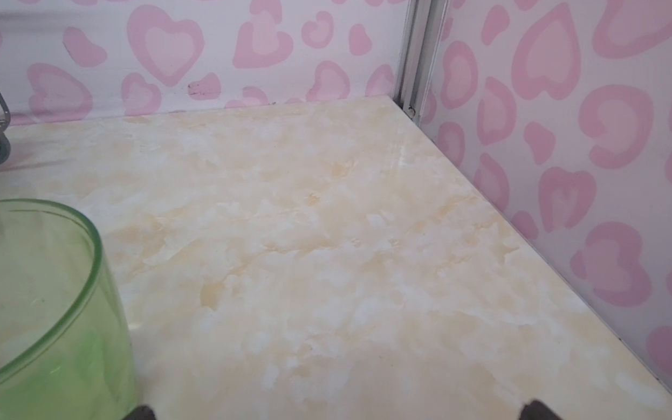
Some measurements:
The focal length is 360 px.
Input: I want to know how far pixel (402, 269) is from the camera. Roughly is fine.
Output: 0.26 m
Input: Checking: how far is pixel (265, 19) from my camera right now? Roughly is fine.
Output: 0.41 m
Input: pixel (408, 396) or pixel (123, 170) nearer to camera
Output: pixel (408, 396)
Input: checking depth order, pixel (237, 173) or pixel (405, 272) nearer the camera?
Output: pixel (405, 272)
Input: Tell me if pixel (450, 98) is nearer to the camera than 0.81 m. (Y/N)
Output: Y
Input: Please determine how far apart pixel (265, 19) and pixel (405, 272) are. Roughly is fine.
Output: 0.31 m
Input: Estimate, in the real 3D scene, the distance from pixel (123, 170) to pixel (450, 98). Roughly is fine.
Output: 0.37 m
